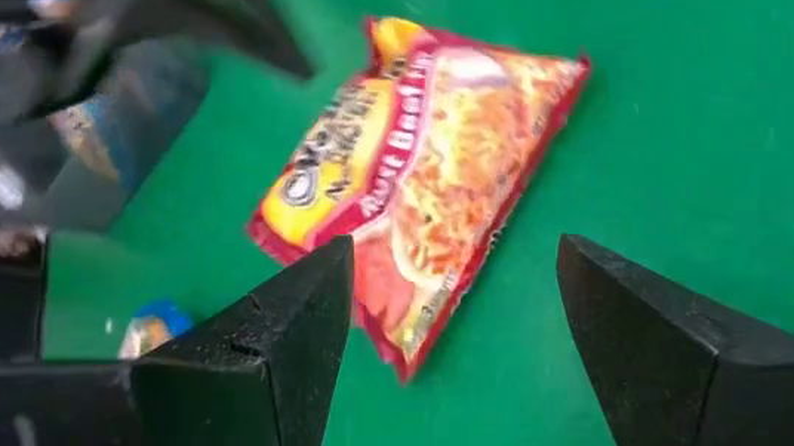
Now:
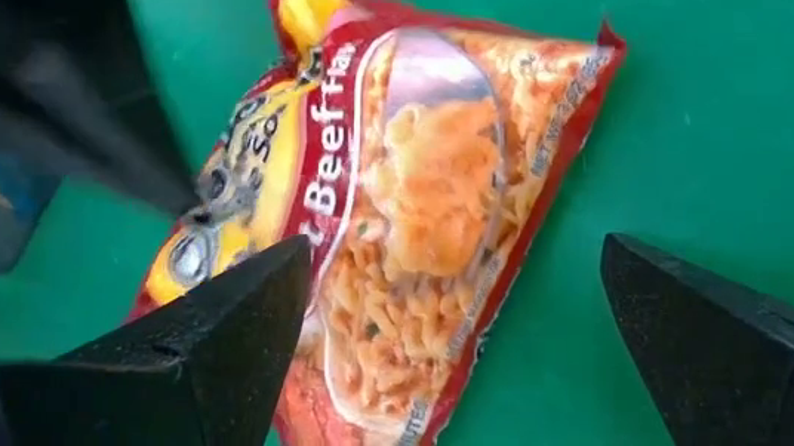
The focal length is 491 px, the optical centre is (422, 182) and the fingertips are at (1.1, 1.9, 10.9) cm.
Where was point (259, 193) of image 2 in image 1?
[358, 139]
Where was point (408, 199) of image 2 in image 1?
[457, 142]
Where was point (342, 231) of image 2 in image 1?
[414, 160]
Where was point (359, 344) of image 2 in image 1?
[418, 228]
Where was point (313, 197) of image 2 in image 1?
[397, 139]
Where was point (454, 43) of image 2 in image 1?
[488, 54]
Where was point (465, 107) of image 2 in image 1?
[494, 90]
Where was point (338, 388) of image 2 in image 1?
[401, 258]
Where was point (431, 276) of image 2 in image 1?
[467, 188]
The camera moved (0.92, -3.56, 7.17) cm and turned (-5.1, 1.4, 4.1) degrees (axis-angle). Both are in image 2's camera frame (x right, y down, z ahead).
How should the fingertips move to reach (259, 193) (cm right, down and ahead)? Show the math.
Match in image 1: (358, 139)
Lens distortion: small
With the camera's turn undone = (358, 139) rotated by (5.1, -1.4, -4.1) degrees = (340, 100)
Parallax in y = 100 - 193 = -93 px
Pixels from centre = 100 - 182 = -82 px
Depth = (focal length · move down - pixels from centre · move ahead) / parallax = (491 · (-3.56) - (-82) · 7.17) / (-93) = (-1747.96 - (-587.94)) / (-93) = -1160.02 / (-93) = 12.5 cm
Right of the camera = (x - centre x) · depth / focal length = (259 - 422) · 12.5 / 491 = -4.1 cm
Down from the camera = (y - centre y) · depth / focal length = (193 - 182) · 12.5 / 491 = 0.3 cm
From the fingertips = (right, down, depth) - fingertips = (-4.1, 0.3, 12.5) - (1.1, 1.9, 10.9) = (-5.2, -1.6, 1.6) cm
Between the fingers? no
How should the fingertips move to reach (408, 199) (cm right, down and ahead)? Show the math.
Match in image 1: (457, 142)
Lens distortion: small
With the camera's turn undone = (457, 142) rotated by (5.1, -1.4, -4.1) degrees = (441, 96)
Parallax in y = 96 - 199 = -103 px
Pixels from centre = 96 - 182 = -86 px
Depth = (focal length · move down - pixels from centre · move ahead) / parallax = (491 · (-3.56) - (-86) · 7.17) / (-103) = (-1747.96 - (-616.62)) / (-103) = -1131.34 / (-103) = 11.0 cm
Right of the camera = (x - centre x) · depth / focal length = (408 - 422) · 11.0 / 491 = -0.3 cm
Down from the camera = (y - centre y) · depth / focal length = (199 - 182) · 11.0 / 491 = 0.4 cm
From the fingertips = (right, down, depth) - fingertips = (-0.3, 0.4, 11.0) - (1.1, 1.9, 10.9) = (-1.4, -1.5, 0.1) cm
Between the fingers? maybe
